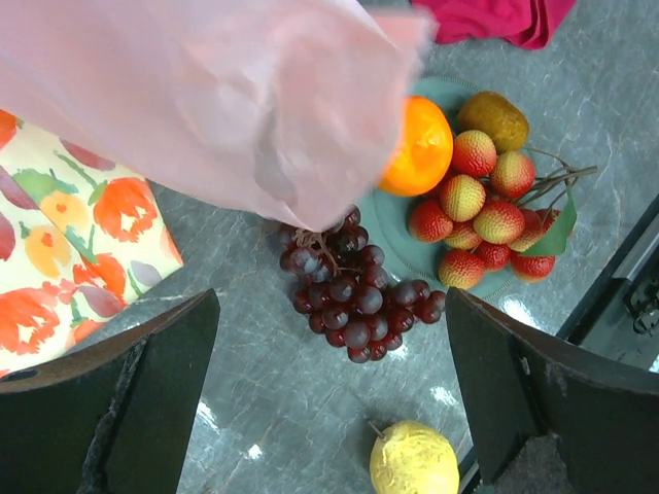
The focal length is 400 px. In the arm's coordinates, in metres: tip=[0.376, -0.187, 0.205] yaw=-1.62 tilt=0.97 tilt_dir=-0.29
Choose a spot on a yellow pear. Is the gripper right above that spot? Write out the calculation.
Yellow pear: at (413, 458)
Spot straight below the gripper: (255, 282)
Offset right in the picture ≈ 0.119 m
Offset up in the picture ≈ -0.140 m
Picture right, in the arm's axes = (cos(yaw), sin(yaw)) = (cos(-1.62), sin(-1.62)) = (-0.049, -0.999)
Picture up, in the arm's axes = (-sin(yaw), cos(yaw)) = (0.999, -0.049)
Move = offset right × picture right + offset up × picture up = 0.119 × (-0.049, -0.999) + (-0.140) × (0.999, -0.049) = (-0.146, -0.112) m
New position = tip + move = (0.376, -0.187) + (-0.146, -0.112) = (0.230, -0.299) m
Distance to move = √((-0.146)² + (-0.112)²) = 0.184 m
Lined up (within 0.02 m)? 0.184 ≥ 0.02, so no
